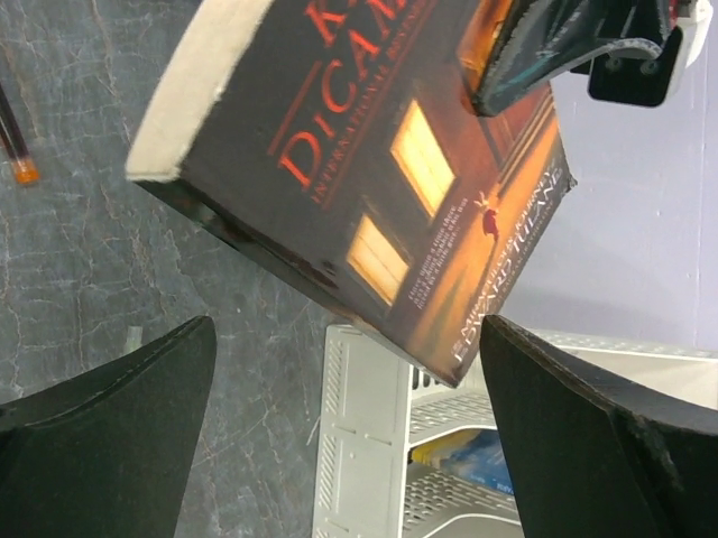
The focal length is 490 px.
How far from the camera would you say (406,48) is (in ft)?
0.414

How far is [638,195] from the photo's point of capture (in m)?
0.568

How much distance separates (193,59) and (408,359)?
5.41 inches

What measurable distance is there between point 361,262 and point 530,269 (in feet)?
1.829

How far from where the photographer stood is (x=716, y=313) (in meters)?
0.524

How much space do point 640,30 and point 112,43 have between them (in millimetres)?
272

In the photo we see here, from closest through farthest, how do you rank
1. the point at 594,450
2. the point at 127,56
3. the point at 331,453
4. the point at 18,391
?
1. the point at 594,450
2. the point at 18,391
3. the point at 127,56
4. the point at 331,453

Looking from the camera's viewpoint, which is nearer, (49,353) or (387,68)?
(387,68)

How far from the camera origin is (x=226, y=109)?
88 millimetres

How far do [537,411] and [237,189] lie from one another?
0.078 metres

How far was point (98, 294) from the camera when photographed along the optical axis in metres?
0.274

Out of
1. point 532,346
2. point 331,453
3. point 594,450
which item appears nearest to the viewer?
point 594,450

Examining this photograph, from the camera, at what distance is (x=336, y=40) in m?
0.106

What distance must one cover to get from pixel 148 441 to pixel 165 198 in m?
0.050

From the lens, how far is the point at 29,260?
0.812 feet

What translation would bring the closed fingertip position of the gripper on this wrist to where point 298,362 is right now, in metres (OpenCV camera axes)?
(-0.046, 0.060, 0.249)

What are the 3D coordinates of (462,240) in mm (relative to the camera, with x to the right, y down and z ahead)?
(40, -11, 189)

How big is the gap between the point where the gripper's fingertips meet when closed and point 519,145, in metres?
0.109

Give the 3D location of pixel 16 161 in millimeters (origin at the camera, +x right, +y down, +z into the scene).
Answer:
(-170, -53, 237)

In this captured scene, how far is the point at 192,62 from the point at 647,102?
26.1 centimetres

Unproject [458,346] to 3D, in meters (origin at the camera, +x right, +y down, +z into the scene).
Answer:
(0.045, 0.035, 0.220)

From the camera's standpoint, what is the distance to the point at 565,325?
623 mm

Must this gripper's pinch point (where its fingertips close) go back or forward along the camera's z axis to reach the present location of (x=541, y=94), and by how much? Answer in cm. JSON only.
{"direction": "forward", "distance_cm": 4.8}

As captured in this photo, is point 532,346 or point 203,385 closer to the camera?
point 532,346

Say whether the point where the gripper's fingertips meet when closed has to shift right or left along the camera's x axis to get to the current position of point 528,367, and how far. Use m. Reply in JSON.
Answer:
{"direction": "right", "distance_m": 0.042}

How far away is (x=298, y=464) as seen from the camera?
0.400m

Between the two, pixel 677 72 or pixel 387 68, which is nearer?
pixel 387 68
